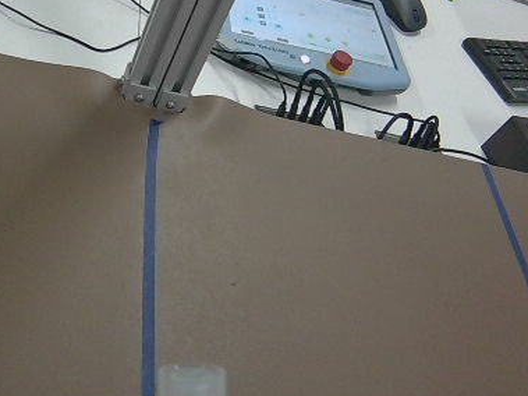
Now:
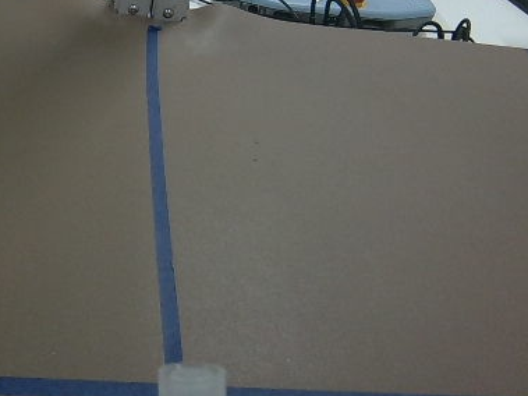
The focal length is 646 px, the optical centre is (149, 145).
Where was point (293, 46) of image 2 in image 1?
[278, 148]
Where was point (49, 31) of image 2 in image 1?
[59, 115]
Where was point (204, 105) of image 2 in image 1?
[193, 216]
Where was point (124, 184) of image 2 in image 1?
[118, 306]
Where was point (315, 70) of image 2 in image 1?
[295, 179]
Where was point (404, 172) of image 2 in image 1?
[357, 303]
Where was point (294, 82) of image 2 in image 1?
[275, 193]
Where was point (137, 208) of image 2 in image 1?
[128, 333]
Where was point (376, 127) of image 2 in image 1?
[340, 251]
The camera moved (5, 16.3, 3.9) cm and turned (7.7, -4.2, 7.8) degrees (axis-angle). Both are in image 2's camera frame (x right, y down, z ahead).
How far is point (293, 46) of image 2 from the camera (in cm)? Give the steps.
Same point in image 1: (278, 148)
Lens distortion: small
Corrected for the turn = (278, 148) rotated by (-7.7, 4.2, -7.8) degrees = (334, 215)
Shift in y = 215 − 46 = 169 px
Pixels from centre = 215 − 145 = 70 px
Depth = (focal length × move down − pixels from centre × move ahead) ÷ shift = (646 × 16.3 − 70 × 3.9) ÷ 169 = (10529.8 − 273) ÷ 169 = 10256.8 ÷ 169 = 60.7 cm
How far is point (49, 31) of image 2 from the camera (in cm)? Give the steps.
Same point in image 1: (59, 115)
Lens distortion: small
Corrected for the turn = (59, 115) rotated by (-7.7, 4.2, -7.8) degrees = (109, 211)
Shift in y = 211 − 31 = 180 px
Pixels from centre = 211 − 145 = 66 px
Depth = (focal length × move down − pixels from centre × move ahead) ÷ shift = (646 × 16.3 − 66 × 3.9) ÷ 180 = (10529.8 − 257.4) ÷ 180 = 10272.4 ÷ 180 = 57.1 cm
